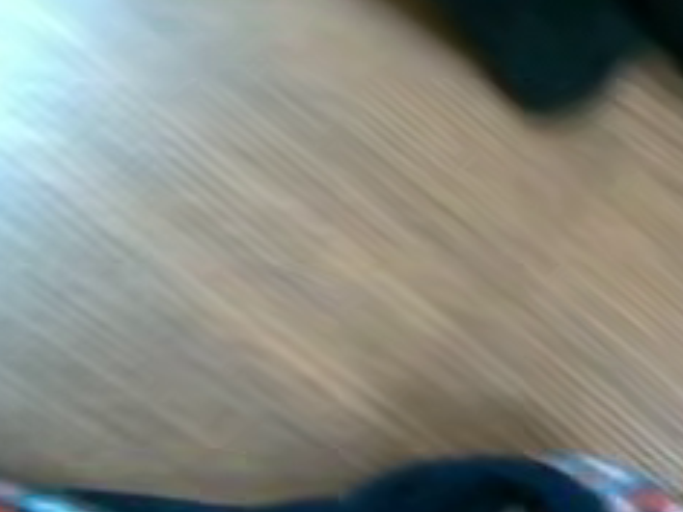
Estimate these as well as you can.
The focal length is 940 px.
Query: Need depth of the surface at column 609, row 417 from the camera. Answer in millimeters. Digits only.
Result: 234
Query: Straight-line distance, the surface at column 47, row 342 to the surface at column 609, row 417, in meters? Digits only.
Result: 0.14
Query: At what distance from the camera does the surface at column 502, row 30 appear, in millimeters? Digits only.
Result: 210
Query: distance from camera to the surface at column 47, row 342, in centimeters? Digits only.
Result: 21
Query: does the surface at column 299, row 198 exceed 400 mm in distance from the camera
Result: nope
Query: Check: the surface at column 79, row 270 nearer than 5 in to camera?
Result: nope
